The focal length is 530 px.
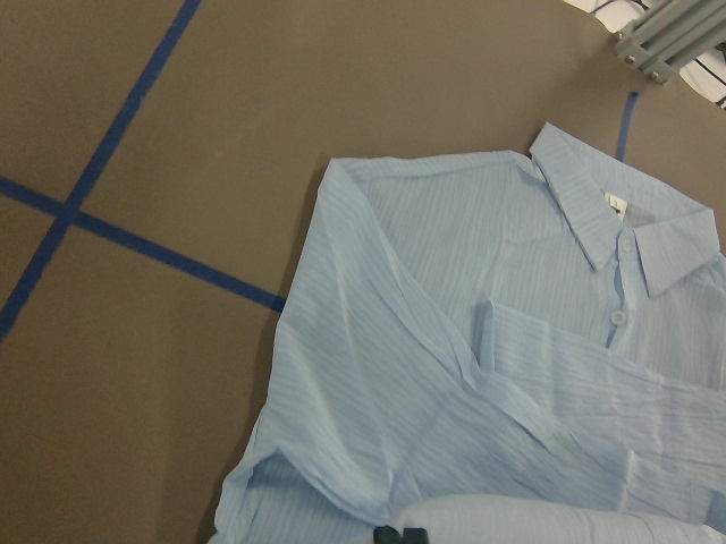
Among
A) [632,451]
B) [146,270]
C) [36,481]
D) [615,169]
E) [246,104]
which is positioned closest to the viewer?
[36,481]

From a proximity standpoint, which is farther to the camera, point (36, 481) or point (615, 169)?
point (615, 169)

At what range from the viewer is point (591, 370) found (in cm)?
43.9

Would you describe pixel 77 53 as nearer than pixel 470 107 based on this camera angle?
Yes

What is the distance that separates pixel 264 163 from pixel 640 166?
37.2 cm

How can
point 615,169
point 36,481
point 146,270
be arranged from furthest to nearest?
1. point 615,169
2. point 146,270
3. point 36,481

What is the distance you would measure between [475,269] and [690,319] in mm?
231

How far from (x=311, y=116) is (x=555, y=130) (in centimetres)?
23.0

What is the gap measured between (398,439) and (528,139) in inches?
11.46

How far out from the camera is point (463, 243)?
0.428 m

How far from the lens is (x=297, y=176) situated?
39.1cm

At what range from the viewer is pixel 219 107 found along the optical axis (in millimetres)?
382

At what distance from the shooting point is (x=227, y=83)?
389mm

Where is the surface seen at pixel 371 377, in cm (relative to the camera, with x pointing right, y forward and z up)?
(0.6, 36.8, -7.2)

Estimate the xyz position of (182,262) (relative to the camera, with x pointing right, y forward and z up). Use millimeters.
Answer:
(-119, 347, 8)

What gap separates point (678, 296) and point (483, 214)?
0.216m

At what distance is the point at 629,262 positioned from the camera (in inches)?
19.03

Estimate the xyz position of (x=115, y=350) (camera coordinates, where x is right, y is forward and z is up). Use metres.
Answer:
(-0.151, 0.321, -0.046)

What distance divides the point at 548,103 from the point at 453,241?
185 mm

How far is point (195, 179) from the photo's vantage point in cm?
36.4

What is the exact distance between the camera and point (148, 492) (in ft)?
1.015

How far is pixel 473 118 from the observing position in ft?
1.517

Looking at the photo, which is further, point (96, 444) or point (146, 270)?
point (146, 270)
